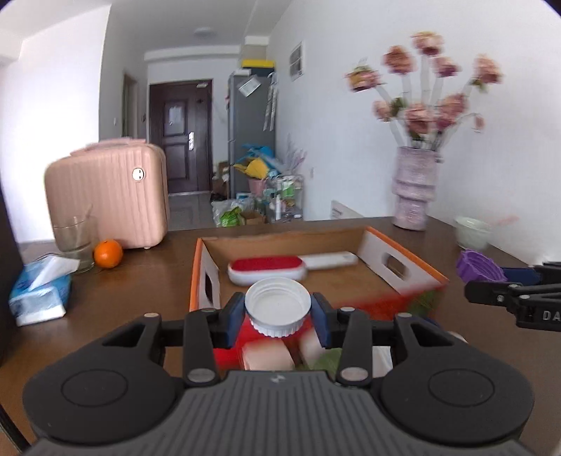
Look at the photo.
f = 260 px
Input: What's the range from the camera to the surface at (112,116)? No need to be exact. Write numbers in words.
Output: Two hundred forty-one centimetres.
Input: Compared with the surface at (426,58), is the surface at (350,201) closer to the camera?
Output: No.
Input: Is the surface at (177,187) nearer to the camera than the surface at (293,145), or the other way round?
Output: The surface at (293,145).
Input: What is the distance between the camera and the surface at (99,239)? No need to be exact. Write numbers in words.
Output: Forty-nine centimetres.
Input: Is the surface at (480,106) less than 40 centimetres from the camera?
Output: No.
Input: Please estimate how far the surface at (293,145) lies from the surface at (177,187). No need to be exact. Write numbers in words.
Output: Two hundred ninety-three centimetres.
